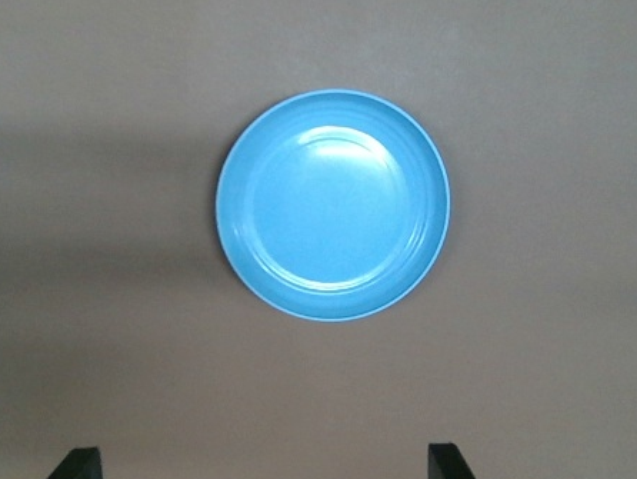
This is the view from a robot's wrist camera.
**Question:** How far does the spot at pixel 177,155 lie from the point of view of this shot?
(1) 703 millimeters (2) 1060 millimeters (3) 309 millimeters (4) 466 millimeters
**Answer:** 4

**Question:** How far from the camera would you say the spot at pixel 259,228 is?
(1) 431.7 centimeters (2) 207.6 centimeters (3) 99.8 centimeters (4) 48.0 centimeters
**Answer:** 4

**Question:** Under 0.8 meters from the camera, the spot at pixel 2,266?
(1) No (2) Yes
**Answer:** 2

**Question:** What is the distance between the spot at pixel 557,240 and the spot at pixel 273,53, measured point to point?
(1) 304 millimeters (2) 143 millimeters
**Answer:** 1

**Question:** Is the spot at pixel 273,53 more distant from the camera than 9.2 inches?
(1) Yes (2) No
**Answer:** 1

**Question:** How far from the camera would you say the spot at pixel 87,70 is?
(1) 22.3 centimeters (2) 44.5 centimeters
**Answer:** 2

